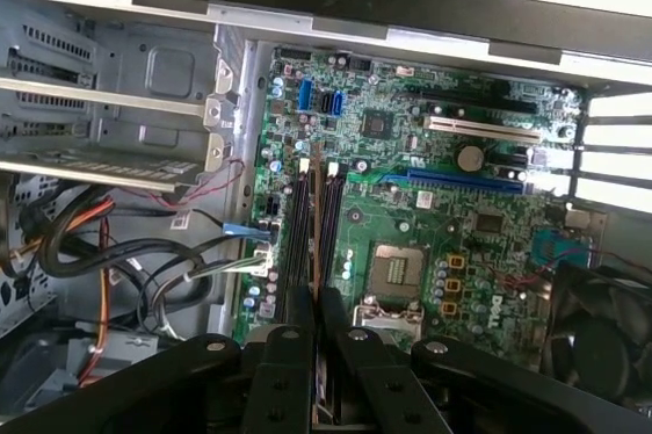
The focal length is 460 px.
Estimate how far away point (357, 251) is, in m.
0.35
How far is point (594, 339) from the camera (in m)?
0.27
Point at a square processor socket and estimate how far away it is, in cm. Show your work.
Position in the image: (395, 277)
Edge pixels: (370, 268), (421, 276)
Apparent span = sqrt((421 - 370)^2 + (276 - 268)^2) = 52 px
Actual span ≈ 4.1 cm
Distance = focal length * actual span / apparent span = 460 * 4.1 / 52 = 36.3 cm
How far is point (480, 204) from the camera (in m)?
0.35
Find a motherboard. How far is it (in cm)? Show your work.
Position in the image: (441, 166)
Edge pixels: (254, 193), (562, 222)
Apparent span = sqrt((562 - 254)^2 + (222 - 193)^2) = 309 px
Actual span ≈ 24.0 cm
Distance = focal length * actual span / apparent span = 460 * 24.0 / 309 = 35.7 cm
